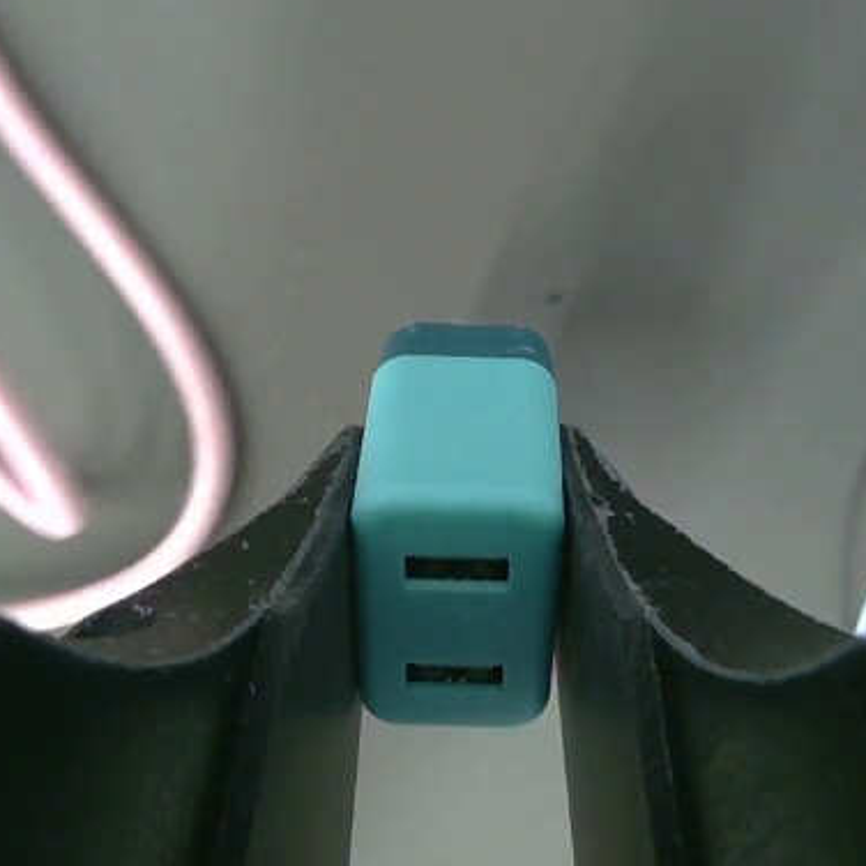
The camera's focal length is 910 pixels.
estimated depth of the teal adapter: 103 mm
the teal adapter actual length: 53 mm
the teal adapter width, estimated: 24 mm
